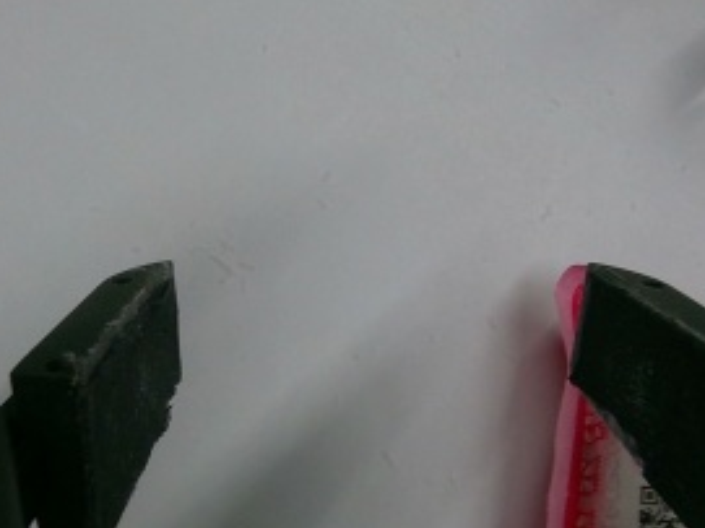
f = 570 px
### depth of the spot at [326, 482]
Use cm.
14.7 centimetres

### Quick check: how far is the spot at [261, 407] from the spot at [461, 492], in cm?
5.9 centimetres

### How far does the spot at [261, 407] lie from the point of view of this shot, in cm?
15.4 centimetres

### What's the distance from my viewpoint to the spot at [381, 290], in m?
0.179 metres

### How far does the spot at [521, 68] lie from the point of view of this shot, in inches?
9.8 inches

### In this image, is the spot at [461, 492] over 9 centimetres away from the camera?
yes

